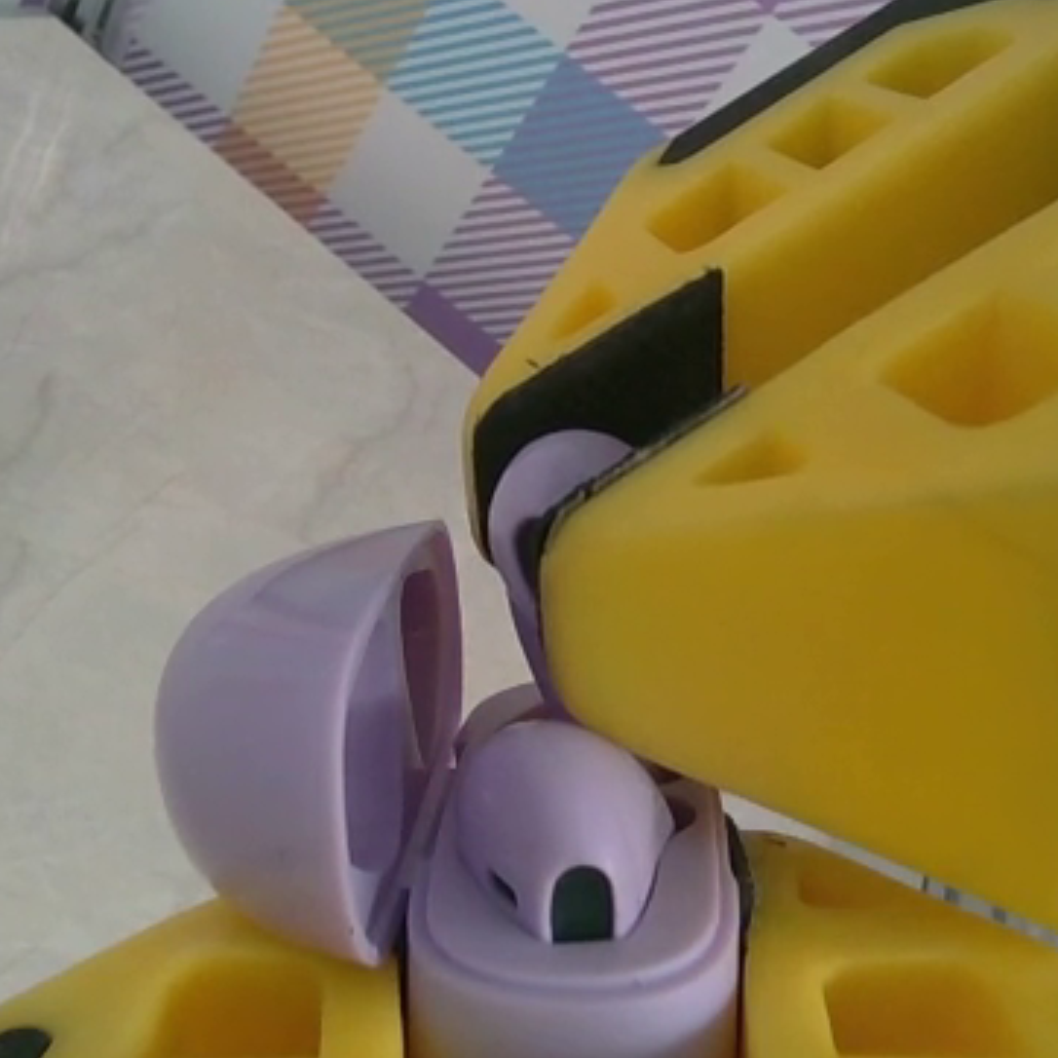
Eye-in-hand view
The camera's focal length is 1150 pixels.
[request] If the lid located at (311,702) were slid sideways to the farther side edge of the photo, which edge would it reach, right or left?
[reply] Right.
[request] If the lid were turned to face toward the seated earbud located at (565,819), which way would it face in the image, right or left?
[reply] Right.
